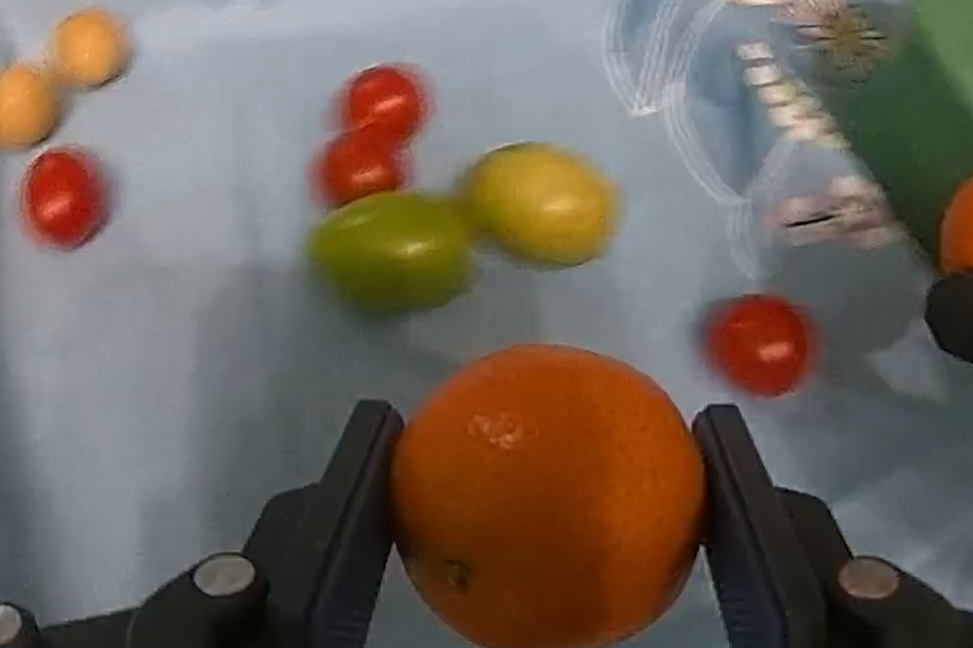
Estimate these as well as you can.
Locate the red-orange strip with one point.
I can't answer that: there isn't a red-orange strip in the photo.
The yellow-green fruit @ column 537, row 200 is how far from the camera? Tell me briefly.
Looks like 22.7 cm.
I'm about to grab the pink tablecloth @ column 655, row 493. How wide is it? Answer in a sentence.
I can't tell, because I don't see any pink tablecloth.
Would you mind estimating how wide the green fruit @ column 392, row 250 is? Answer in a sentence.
I'd say 4.5 cm.
